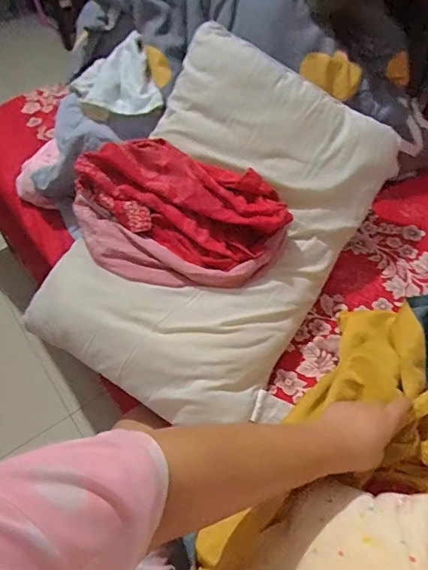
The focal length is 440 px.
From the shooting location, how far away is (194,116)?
0.762m

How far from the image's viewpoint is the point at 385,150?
75.8 cm

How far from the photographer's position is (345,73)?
807mm

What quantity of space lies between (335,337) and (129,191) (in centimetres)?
42.0

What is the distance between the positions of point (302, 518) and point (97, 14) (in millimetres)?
997

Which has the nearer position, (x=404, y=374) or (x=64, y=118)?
(x=404, y=374)

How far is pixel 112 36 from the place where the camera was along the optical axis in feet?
3.168

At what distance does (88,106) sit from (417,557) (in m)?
0.850

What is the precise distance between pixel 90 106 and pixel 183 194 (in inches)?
12.19

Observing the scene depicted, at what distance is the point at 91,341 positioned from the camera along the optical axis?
26.41 inches

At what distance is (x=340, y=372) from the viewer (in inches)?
24.18

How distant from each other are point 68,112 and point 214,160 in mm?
441

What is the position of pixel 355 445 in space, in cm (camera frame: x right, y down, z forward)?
(15.0, 17.0, 47.0)

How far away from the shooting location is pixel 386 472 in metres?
0.585

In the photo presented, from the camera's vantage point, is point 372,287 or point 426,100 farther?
point 426,100

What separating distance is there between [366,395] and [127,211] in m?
0.449

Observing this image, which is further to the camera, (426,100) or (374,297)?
(426,100)

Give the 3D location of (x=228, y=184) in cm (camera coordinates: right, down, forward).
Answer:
(2.3, -16.0, 70.1)

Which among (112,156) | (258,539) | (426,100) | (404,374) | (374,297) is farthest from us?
(426,100)

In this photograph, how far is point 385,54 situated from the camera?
914 mm

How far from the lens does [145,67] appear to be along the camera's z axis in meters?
0.904

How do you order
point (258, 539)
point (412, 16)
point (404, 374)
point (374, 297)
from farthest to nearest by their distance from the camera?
point (412, 16)
point (374, 297)
point (404, 374)
point (258, 539)

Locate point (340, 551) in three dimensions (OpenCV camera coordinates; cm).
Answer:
(12.1, 25.6, 42.6)
